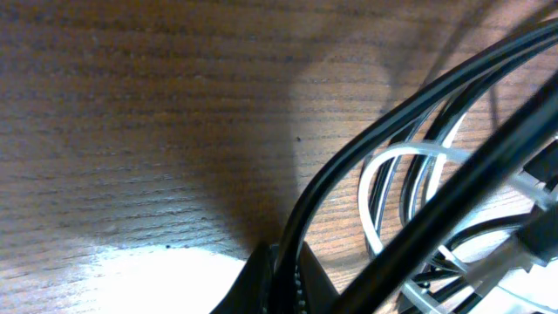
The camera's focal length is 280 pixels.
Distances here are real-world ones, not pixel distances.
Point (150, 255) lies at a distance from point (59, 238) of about 2.2 centimetres.
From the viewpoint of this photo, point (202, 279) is 9.3 centimetres away.
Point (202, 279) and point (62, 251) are 4.1 centimetres apart.
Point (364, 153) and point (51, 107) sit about 7.3 centimetres from each other.
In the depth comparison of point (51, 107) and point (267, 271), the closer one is point (51, 107).
